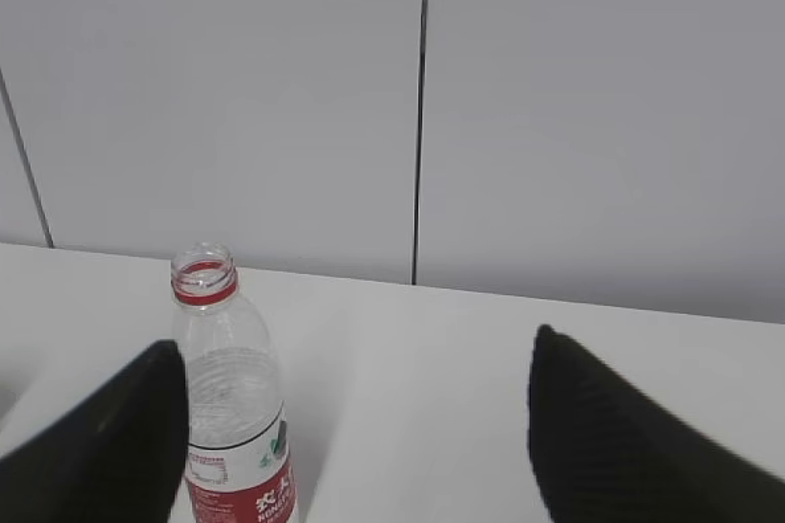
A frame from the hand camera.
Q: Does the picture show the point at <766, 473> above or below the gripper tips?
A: Below.
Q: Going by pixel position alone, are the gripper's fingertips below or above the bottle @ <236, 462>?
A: Above.
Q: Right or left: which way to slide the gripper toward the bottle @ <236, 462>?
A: Left.
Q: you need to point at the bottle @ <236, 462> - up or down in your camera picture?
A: Down.
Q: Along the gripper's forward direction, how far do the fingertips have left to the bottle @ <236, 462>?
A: 16.9 centimeters.
